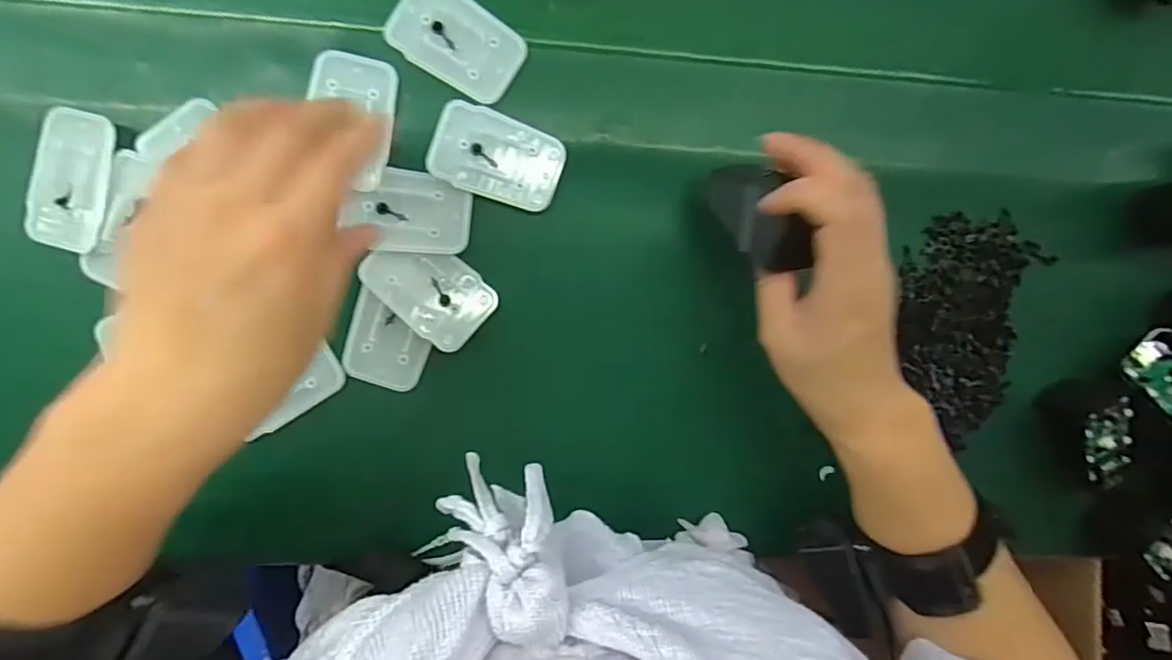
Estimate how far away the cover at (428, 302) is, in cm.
32.1
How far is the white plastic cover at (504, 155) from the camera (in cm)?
31.5
